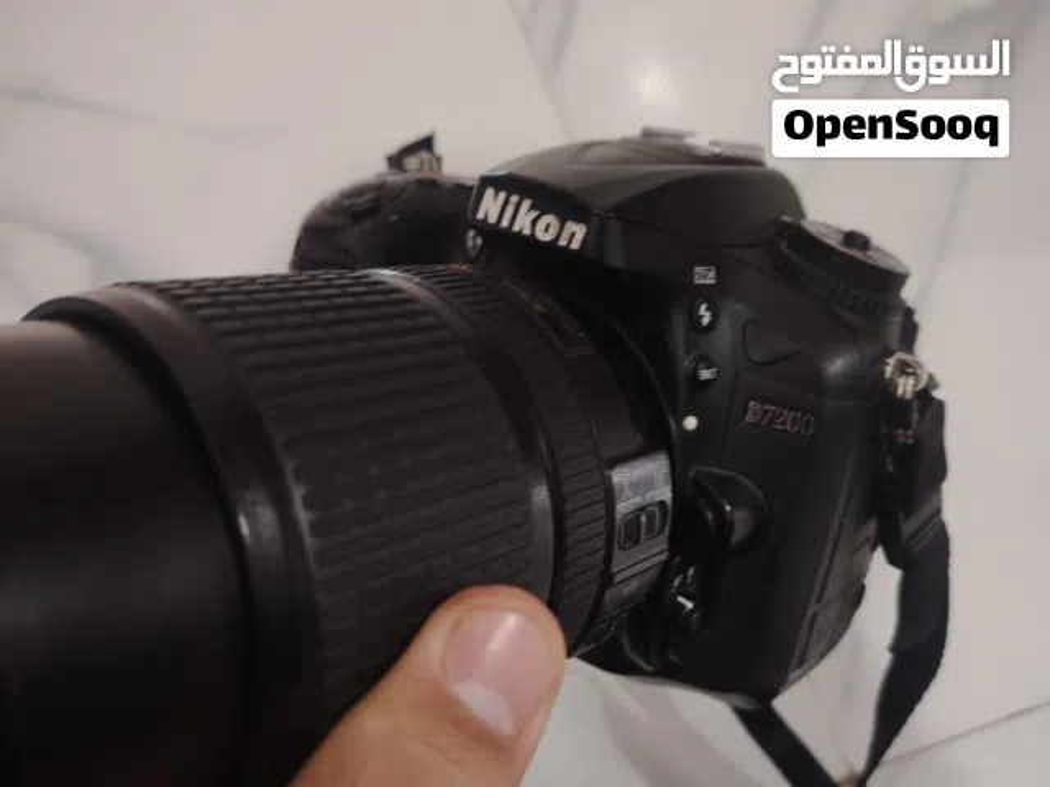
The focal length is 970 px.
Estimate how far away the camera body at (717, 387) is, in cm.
21.7
